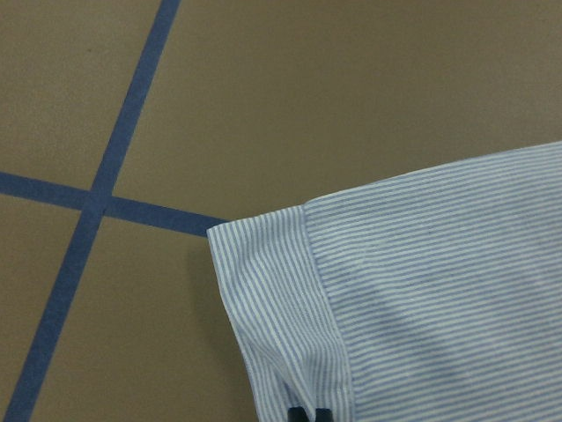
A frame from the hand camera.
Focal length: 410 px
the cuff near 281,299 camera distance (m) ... 0.170
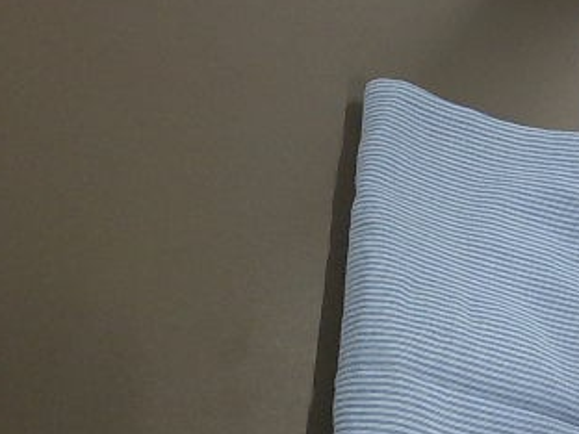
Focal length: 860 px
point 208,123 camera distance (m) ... 0.329
